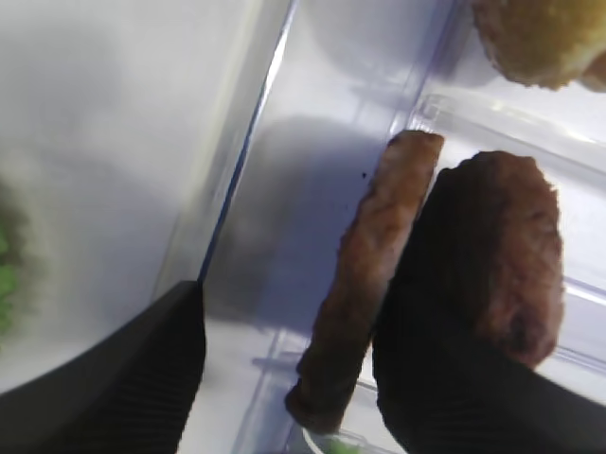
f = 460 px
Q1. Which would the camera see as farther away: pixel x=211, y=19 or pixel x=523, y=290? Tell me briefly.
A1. Ranking pixel x=211, y=19 and pixel x=523, y=290 by depth, the farther comes out as pixel x=211, y=19.

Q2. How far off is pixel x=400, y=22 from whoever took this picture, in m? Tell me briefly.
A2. The depth of pixel x=400, y=22 is 0.176 m.

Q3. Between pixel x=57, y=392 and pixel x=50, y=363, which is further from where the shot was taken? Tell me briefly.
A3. Of pixel x=50, y=363 and pixel x=57, y=392, the more remote from the camera is pixel x=50, y=363.

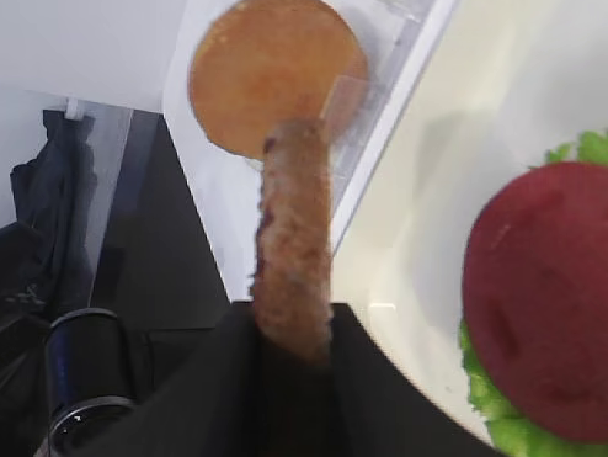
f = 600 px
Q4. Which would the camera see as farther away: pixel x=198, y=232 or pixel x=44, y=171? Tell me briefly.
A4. Ranking pixel x=198, y=232 and pixel x=44, y=171 by depth, the farther comes out as pixel x=44, y=171.

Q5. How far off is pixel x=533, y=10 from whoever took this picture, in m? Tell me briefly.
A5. The depth of pixel x=533, y=10 is 0.234 m.

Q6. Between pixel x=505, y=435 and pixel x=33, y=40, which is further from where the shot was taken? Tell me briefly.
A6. Of pixel x=33, y=40 and pixel x=505, y=435, the more remote from the camera is pixel x=33, y=40.

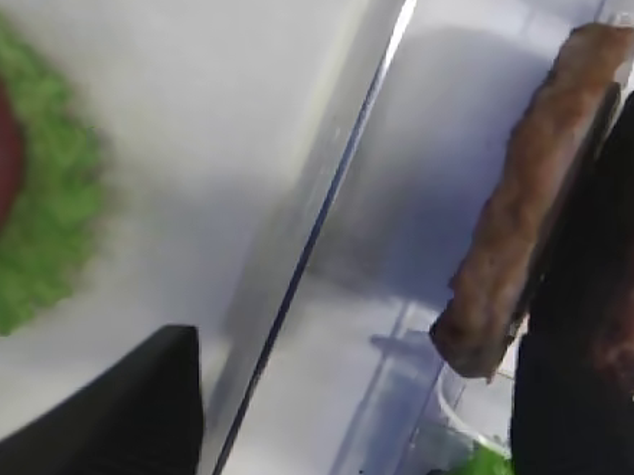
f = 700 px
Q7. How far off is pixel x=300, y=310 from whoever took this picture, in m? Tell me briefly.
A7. The depth of pixel x=300, y=310 is 0.244 m.

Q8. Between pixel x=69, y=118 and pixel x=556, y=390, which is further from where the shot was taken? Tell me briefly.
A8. Of pixel x=556, y=390 and pixel x=69, y=118, the more remote from the camera is pixel x=69, y=118.

